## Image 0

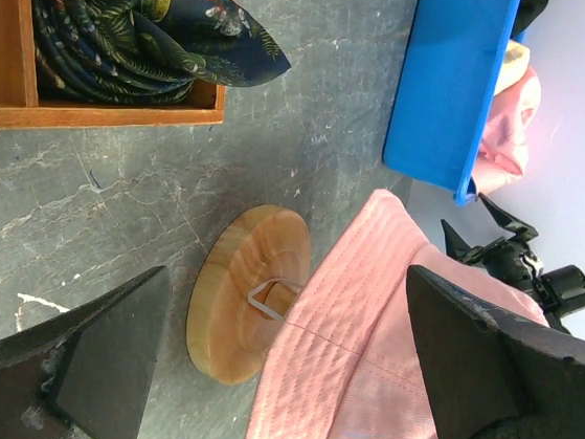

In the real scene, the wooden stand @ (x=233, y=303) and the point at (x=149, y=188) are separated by 11.0 cm, point to point.
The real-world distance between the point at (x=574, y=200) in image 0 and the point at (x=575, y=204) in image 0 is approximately 0.7 cm.
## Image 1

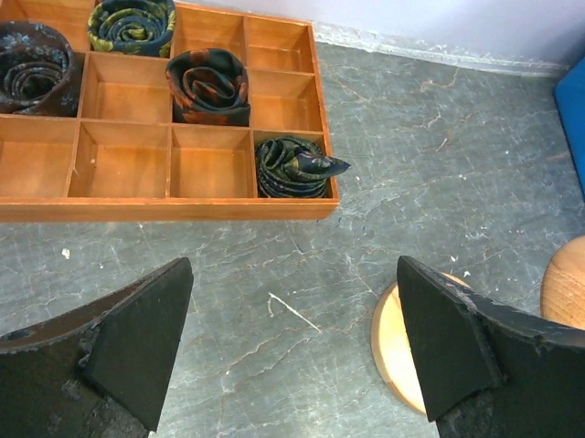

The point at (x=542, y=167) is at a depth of 55.7 cm.
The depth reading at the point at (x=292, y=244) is 40.3 cm.
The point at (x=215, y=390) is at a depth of 33.2 cm.
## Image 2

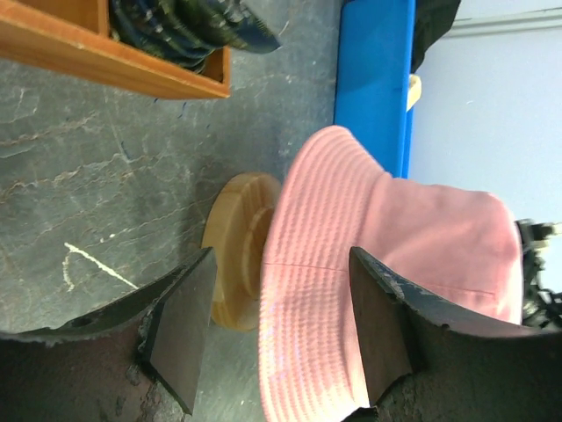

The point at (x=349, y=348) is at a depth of 22.2 cm.
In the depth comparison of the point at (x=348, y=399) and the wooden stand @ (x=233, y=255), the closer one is the point at (x=348, y=399).
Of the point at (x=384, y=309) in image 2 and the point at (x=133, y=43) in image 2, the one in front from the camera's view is the point at (x=384, y=309) in image 2.
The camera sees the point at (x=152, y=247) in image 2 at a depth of 22.5 cm.
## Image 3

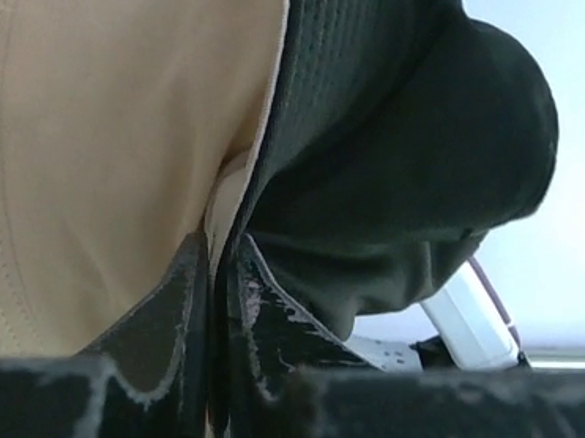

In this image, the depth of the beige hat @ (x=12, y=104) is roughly 19.7 cm.
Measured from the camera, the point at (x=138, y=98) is 18.7 cm away.
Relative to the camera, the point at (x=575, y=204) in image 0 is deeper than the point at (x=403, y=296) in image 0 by 49.6 cm.
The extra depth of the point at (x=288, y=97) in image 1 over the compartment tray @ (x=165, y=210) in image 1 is 11.8 cm.
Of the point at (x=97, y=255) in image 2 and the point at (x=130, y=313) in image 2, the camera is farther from the point at (x=97, y=255) in image 2.
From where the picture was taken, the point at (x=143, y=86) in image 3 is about 18.6 cm away.
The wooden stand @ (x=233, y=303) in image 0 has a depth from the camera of 29.8 cm.
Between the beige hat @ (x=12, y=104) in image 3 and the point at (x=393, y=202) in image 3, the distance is 12.9 cm.
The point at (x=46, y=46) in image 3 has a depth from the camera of 19.7 cm.
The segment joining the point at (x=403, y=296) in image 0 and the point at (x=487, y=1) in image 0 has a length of 43.7 cm.
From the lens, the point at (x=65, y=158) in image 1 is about 36.5 cm away.
